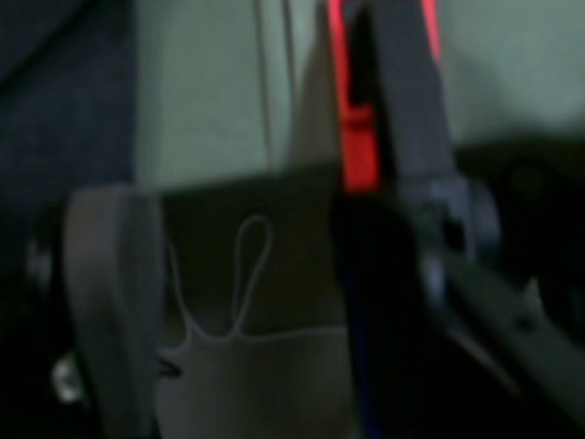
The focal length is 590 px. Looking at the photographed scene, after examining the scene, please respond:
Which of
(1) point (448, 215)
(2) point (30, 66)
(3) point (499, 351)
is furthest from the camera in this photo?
(2) point (30, 66)

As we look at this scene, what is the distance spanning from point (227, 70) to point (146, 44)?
0.025m

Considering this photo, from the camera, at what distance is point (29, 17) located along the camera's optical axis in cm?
16.8

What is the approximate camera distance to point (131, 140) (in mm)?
174

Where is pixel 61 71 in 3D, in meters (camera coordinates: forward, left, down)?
(0.172, 0.067, -0.043)

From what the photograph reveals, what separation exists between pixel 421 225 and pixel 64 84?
125mm

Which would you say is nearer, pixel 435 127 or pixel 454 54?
pixel 435 127

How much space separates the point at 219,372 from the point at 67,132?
2.319 ft

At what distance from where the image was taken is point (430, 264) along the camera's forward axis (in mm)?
86

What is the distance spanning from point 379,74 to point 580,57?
0.071m

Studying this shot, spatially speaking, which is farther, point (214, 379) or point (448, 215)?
point (214, 379)

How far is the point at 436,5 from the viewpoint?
17.4 cm

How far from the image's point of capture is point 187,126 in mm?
174

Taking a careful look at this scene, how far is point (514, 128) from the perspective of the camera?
174mm

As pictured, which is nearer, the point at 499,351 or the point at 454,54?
the point at 499,351

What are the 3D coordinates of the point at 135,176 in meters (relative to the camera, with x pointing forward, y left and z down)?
(0.175, 0.047, -0.012)

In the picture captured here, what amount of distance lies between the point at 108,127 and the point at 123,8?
34 mm

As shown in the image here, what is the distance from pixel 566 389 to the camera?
0.065 metres

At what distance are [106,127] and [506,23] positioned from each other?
11.7 centimetres

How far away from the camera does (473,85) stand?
17.3cm

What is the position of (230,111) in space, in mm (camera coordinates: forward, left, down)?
(174, 19, -31)

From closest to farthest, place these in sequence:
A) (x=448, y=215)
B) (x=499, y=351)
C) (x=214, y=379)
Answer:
1. (x=499, y=351)
2. (x=448, y=215)
3. (x=214, y=379)

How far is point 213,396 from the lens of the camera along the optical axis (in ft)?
2.728
